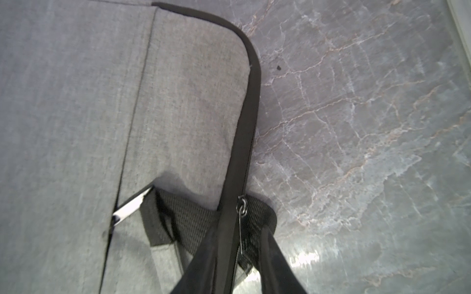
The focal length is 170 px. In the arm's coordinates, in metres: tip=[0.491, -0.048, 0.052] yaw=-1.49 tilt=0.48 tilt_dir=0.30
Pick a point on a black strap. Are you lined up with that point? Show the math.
Black strap: pixel (175, 219)
Where the gripper would land: (240, 216)
Gap right in the image ≈ -0.046 m
Gap up in the image ≈ 0.000 m
Image right, in the arm's axes = (cos(yaw), sin(yaw)) = (cos(-1.49), sin(-1.49)) = (0.081, -0.997)
Image up, in the arm's axes = (-sin(yaw), cos(yaw)) = (0.997, 0.081)
Move = gap right · image right + gap up · image up = -0.046 · (0.081, -0.997) + 0.000 · (0.997, 0.081) = (-0.004, 0.046) m
New position = tip + move = (0.491, -0.048) + (-0.004, 0.046) = (0.487, -0.002) m
Length of the move = √((-0.004)² + 0.046²) = 0.046 m
Lined up (within 0.02 m)? 0.046 ≥ 0.02, so no
